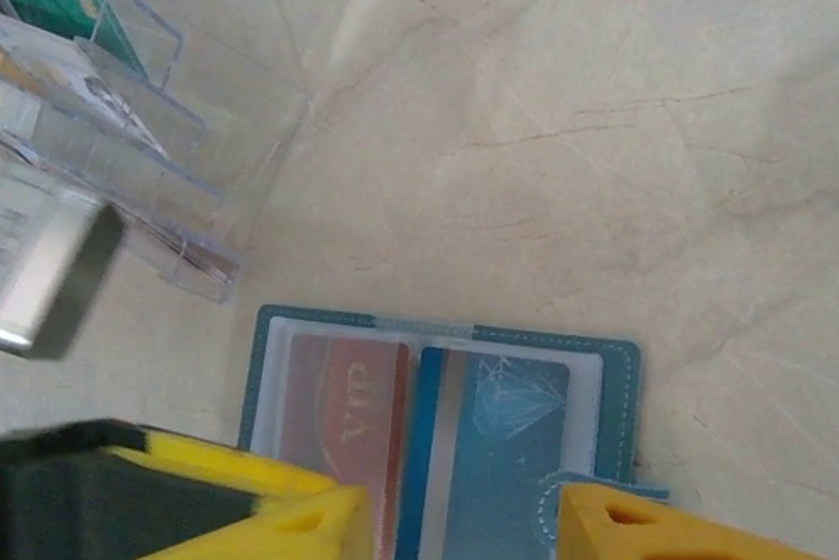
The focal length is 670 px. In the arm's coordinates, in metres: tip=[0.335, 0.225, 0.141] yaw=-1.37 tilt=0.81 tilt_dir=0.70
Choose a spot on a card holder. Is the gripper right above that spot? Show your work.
Card holder: pixel (457, 422)
Spot straight below the gripper: (648, 469)
Offset right in the picture ≈ -0.060 m
Offset up in the picture ≈ 0.014 m
Picture right, in the arm's axes = (cos(yaw), sin(yaw)) = (cos(-1.37), sin(-1.37)) = (0.199, -0.980)
Picture up, in the arm's axes = (-sin(yaw), cos(yaw)) = (0.980, 0.199)
Move = offset right × picture right + offset up × picture up = -0.060 × (0.199, -0.980) + 0.014 × (0.980, 0.199) = (0.002, 0.062) m
Target = tip + move = (0.335, 0.225) + (0.002, 0.062) = (0.337, 0.287) m
Length of the move = √(0.002² + 0.062²) = 0.062 m
Lined up (within 0.02 m)? 0.062 ≥ 0.02, so no
